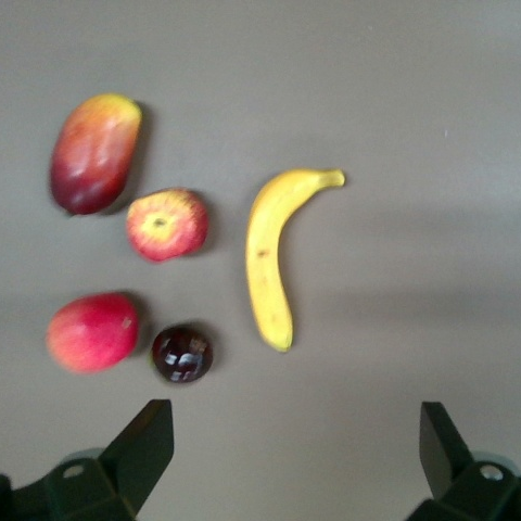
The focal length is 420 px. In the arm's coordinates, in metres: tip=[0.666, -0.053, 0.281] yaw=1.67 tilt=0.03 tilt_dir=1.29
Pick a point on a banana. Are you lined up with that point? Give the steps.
Banana: pixel (291, 189)
Going straight down, the gripper lands at: (305, 297)
Offset right in the image ≈ -0.010 m
Offset up in the image ≈ 0.111 m
Image right, in the arm's axes = (cos(yaw), sin(yaw)) = (cos(1.67), sin(1.67)) = (-0.099, 0.995)
Image up, in the arm's axes = (-sin(yaw), cos(yaw)) = (-0.995, -0.099)
Move = offset right × image right + offset up × image up = -0.010 × (-0.099, 0.995) + 0.111 × (-0.995, -0.099) = (-0.109, -0.021) m
Goal = tip + move = (0.666, -0.053) + (-0.109, -0.021) = (0.557, -0.074) m
Length of the move = √((-0.109)² + (-0.021)²) = 0.111 m
Lined up (within 0.02 m)? 0.111 ≥ 0.02, so no
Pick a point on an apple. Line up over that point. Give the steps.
Apple: pixel (168, 219)
Going straight down, the gripper lands at: (305, 297)
Offset right in the image ≈ -0.118 m
Offset up in the image ≈ 0.083 m
Image right, in the arm's axes = (cos(yaw), sin(yaw)) = (cos(1.67), sin(1.67)) = (-0.099, 0.995)
Image up, in the arm's axes = (-sin(yaw), cos(yaw)) = (-0.995, -0.099)
Move = offset right × image right + offset up × image up = -0.118 × (-0.099, 0.995) + 0.083 × (-0.995, -0.099) = (-0.071, -0.126) m
Goal = tip + move = (0.666, -0.053) + (-0.071, -0.126) = (0.595, -0.179) m
Length of the move = √((-0.071)² + (-0.126)²) = 0.145 m
Lined up already (within 0.02 m)? 0.145 ≥ 0.02, so no
